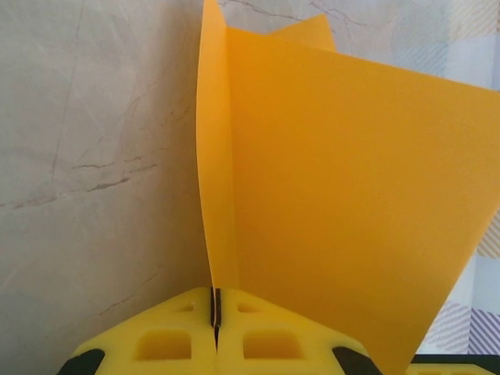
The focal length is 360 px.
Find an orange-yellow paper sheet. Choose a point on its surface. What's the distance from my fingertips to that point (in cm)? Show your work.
Where the fingertips would meet: pixel (217, 309), depth ≈ 9.3 cm
Orange-yellow paper sheet: pixel (354, 176), depth ≈ 9.3 cm
Forward = object depth - fingertip depth = 9.3 - 9.3 = 0.0 cm
Right of the fingertips ≈ 3.6 cm
Down from the fingertips ≈ -3.4 cm
Straight-line distance = sqrt(forward^2 + right^2 + down^2) = sqrt(0.0^2 + 3.6^2 + (-3.4)^2) = 5.0 cm
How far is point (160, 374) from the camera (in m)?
0.057
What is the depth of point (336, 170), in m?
0.095
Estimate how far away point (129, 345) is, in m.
0.064
